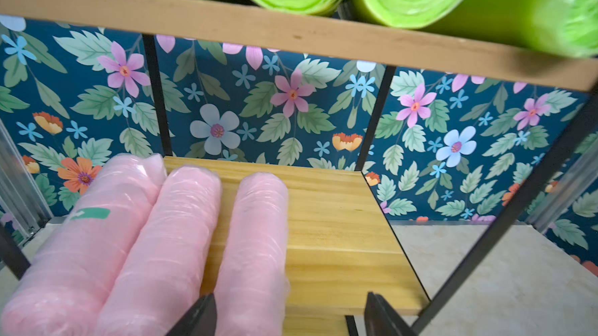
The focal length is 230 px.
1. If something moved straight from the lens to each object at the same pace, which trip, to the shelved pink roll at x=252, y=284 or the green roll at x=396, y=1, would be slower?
the shelved pink roll
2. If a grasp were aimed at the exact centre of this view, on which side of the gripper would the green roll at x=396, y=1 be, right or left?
right
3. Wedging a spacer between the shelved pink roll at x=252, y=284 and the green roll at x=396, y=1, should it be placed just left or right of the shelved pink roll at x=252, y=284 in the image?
right
